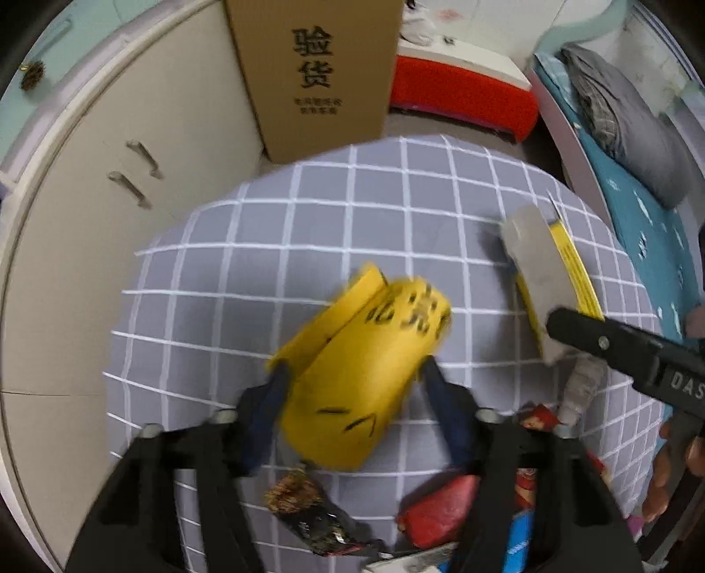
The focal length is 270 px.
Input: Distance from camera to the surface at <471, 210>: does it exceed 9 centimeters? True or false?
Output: True.
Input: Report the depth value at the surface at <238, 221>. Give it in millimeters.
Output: 166 millimeters.
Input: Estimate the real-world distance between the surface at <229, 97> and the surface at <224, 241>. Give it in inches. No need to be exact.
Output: 28 inches.
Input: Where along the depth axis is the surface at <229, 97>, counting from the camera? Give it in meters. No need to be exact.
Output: 0.56 meters.
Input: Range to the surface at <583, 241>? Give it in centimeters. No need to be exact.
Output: 18 centimeters.
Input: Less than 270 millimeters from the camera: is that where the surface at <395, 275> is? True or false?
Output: True.
